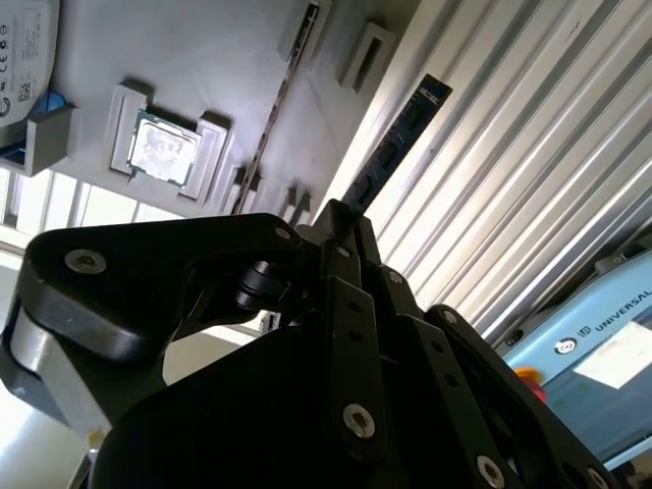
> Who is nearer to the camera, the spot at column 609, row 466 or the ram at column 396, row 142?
The ram at column 396, row 142
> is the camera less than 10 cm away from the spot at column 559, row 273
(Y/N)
N
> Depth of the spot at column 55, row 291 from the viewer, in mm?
Around 65 mm
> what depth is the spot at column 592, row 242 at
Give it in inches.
Around 12.1 in
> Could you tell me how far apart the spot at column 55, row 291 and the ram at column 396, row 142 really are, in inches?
Around 4.2 in
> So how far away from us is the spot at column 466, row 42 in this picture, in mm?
Around 231 mm
